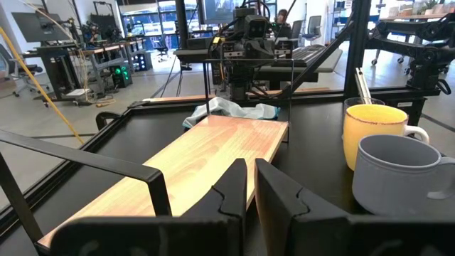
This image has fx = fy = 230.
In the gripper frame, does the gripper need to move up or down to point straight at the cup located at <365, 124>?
down
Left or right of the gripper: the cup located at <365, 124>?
right
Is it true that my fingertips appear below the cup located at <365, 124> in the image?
yes
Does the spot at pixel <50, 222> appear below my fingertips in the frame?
yes
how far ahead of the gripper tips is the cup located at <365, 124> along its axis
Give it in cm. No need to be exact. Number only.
23
